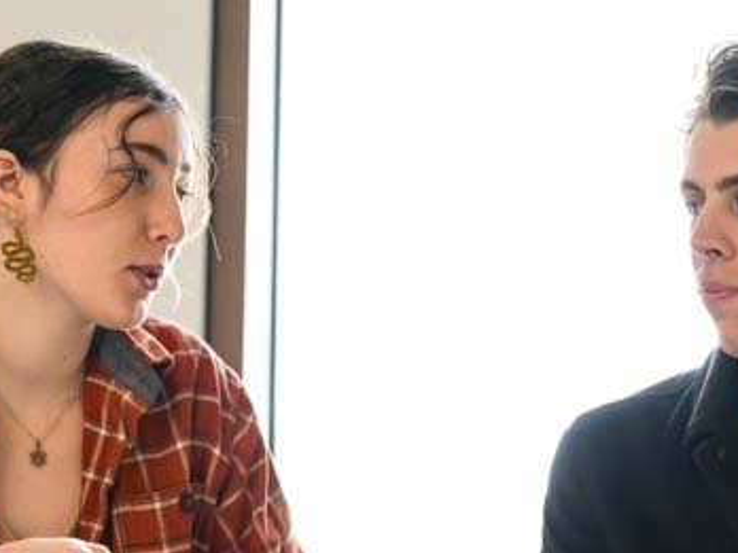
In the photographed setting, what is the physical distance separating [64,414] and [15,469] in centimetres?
8

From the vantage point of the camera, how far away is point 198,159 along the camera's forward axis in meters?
2.07

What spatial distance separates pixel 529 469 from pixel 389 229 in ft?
1.88

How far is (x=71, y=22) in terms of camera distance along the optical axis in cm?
352

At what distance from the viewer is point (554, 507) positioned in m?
1.91

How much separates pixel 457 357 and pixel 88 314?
1.61 meters

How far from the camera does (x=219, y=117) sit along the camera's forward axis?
349 centimetres

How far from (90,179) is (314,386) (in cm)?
168

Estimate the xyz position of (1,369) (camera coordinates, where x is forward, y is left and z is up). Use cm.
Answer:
(189, 37, -10)

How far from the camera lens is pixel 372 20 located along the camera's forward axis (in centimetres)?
367

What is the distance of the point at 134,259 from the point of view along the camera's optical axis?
187 centimetres

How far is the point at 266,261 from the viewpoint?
3.49 metres

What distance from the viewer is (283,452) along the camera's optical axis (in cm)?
344

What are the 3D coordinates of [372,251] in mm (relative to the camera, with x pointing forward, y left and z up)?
(3567, -13, 50)

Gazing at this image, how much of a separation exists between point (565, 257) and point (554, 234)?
0.17ft

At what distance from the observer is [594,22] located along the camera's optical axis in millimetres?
3388

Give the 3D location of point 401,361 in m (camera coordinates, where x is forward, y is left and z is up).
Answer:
(3.48, -0.07, -0.16)
